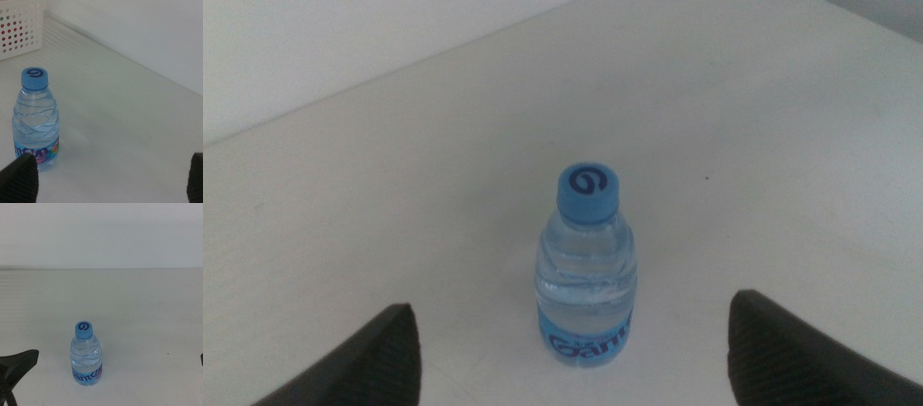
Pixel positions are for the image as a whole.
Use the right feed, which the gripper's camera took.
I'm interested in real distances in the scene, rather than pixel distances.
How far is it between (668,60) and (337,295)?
43.8 centimetres

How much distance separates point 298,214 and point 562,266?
0.999ft

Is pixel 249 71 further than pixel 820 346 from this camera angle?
Yes

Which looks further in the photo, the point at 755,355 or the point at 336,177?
the point at 336,177

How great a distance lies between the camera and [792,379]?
0.298 ft

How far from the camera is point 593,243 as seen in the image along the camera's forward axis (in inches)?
11.00

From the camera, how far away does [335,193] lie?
48.8 centimetres

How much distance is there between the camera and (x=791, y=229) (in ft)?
1.425

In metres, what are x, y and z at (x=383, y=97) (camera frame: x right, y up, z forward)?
(-0.206, 0.121, 0.589)

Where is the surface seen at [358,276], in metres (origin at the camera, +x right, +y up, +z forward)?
(-0.168, -0.061, 0.422)

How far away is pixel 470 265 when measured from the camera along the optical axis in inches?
16.72

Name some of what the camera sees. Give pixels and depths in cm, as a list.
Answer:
- bottle [587, 270]: 29.1 cm

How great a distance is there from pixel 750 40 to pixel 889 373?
615mm

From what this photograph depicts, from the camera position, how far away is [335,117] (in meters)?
0.567

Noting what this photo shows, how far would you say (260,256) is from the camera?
440 mm

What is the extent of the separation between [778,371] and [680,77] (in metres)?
0.528

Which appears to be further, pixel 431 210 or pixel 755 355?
pixel 431 210

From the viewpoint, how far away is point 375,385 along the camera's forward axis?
93mm
